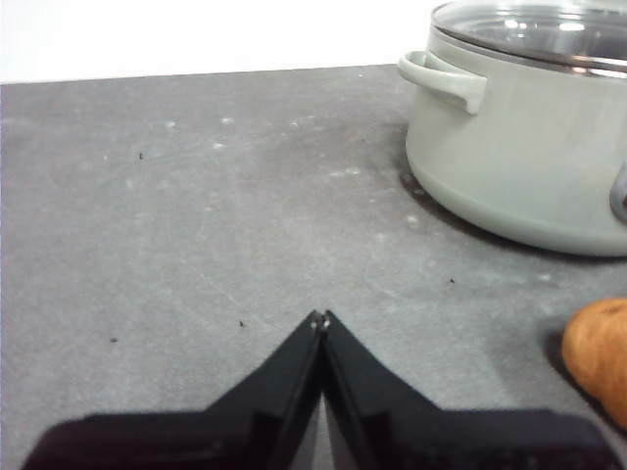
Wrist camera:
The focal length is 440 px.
To center the gripper's aim on the potato @ [599, 354], which vertical direction in the camera picture? Tell me briefly. Go down.
In the gripper's own frame, where vertically is the pot @ [524, 126] compared with the gripper's line of pointing? A rough figure will do. Tell me briefly. That's 4 cm up, gripper frame.
How far must the arm move sideways so the gripper is aligned with the potato @ [599, 354]? A rough figure will do. Tell me briefly. 14 cm right.
